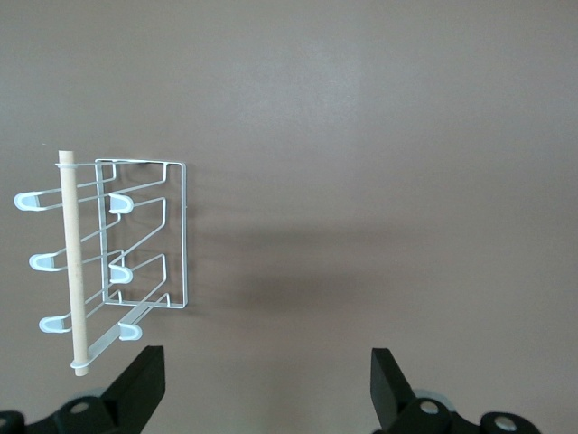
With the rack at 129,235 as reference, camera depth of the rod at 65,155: closer.
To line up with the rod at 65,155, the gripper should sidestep left.
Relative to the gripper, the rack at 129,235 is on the left.
